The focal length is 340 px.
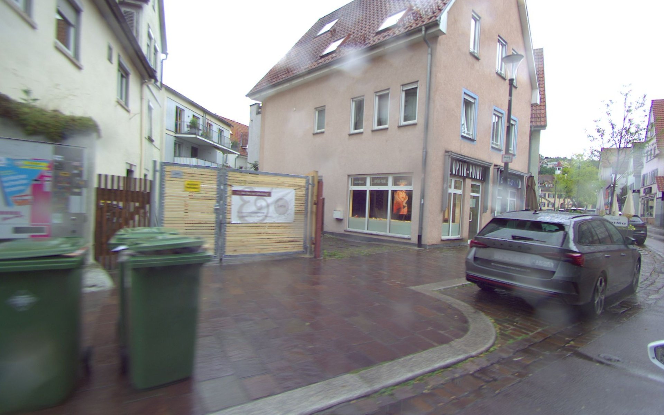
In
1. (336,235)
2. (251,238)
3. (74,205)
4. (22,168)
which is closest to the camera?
(22,168)

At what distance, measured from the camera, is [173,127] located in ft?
108

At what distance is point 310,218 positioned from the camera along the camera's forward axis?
8268 millimetres

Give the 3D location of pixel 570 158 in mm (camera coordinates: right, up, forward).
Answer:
(20251, 4201, 29183)

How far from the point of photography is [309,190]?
8289 millimetres

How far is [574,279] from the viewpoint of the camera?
4.54 metres

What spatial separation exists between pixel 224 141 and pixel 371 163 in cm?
3075

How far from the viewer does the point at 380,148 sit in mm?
11679

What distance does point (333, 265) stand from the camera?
13.2 meters

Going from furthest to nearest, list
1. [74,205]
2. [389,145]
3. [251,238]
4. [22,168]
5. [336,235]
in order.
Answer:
[336,235], [389,145], [251,238], [74,205], [22,168]

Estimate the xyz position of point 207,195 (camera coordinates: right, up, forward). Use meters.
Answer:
(-2.54, 0.27, 6.82)

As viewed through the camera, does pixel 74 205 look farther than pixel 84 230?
No

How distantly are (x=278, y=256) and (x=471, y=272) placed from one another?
4.16 metres

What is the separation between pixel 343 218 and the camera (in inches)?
513

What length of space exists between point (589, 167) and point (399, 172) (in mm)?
25691

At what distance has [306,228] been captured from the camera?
8.19 m

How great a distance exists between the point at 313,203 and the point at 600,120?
14226 millimetres

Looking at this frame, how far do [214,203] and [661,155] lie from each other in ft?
163

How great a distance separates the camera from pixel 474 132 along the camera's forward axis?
1244 centimetres

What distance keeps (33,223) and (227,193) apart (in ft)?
10.3

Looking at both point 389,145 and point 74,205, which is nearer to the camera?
point 74,205

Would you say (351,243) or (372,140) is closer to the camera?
(351,243)

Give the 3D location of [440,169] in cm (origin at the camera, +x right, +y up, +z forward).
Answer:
(336, 125, 1083)
